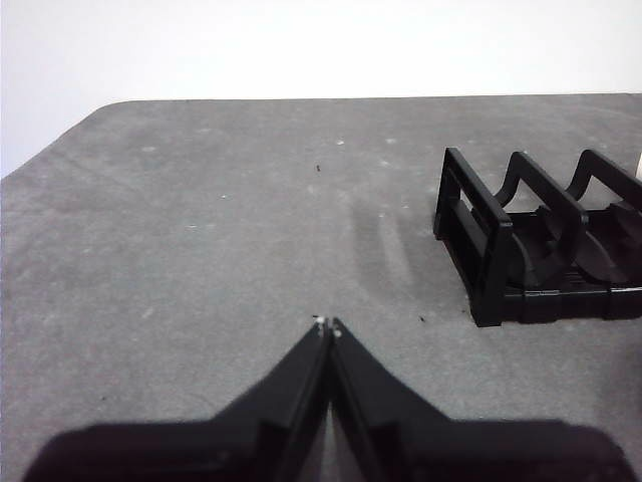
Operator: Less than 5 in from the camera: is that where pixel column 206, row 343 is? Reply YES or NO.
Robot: NO
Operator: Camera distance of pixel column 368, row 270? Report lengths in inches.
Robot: 13.6 in
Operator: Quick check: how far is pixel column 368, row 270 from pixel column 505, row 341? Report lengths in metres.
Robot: 0.108 m
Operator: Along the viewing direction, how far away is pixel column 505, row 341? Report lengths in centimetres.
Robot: 28.4 cm
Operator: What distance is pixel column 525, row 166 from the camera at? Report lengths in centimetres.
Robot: 33.7 cm
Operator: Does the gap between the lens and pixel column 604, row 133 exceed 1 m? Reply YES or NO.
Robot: NO
